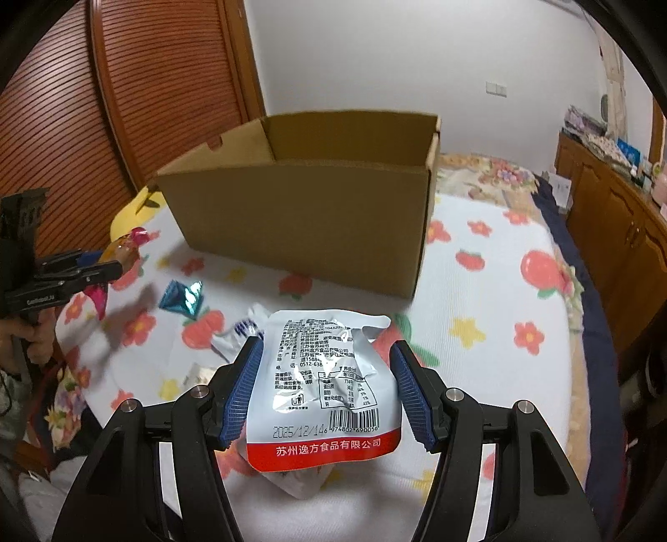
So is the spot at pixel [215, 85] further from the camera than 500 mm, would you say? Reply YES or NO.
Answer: YES
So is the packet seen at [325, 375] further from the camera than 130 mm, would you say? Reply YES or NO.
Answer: NO
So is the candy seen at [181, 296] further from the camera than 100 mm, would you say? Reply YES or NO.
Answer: YES
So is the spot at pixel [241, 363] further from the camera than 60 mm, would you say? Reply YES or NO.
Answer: YES
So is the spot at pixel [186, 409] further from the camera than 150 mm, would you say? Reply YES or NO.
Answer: NO
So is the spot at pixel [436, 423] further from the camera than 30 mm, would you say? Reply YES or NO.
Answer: YES
